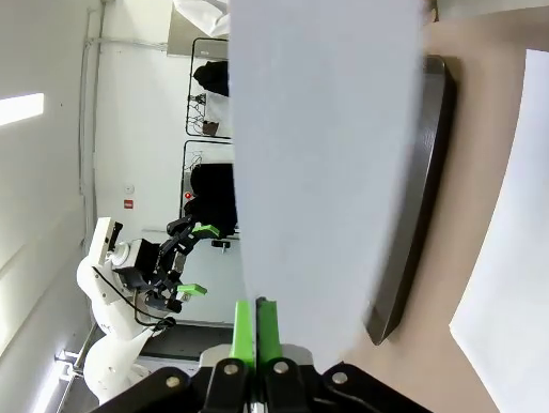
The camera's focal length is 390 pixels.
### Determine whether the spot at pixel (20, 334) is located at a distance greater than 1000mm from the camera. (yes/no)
yes

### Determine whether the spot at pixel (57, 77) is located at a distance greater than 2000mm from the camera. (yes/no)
yes

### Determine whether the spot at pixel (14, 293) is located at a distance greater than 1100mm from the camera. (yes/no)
yes

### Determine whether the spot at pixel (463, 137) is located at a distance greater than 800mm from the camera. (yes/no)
no

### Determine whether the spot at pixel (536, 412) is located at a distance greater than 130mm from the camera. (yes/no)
yes

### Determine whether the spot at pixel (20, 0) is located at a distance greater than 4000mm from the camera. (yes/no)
no

